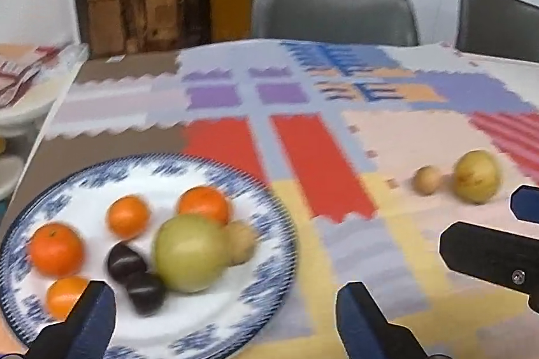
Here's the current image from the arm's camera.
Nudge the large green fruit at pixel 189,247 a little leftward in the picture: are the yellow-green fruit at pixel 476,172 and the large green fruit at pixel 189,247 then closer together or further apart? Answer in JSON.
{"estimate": "further apart"}
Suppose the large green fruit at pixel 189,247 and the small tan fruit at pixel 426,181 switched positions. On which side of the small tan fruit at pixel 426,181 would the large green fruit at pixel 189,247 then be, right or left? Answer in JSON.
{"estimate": "right"}
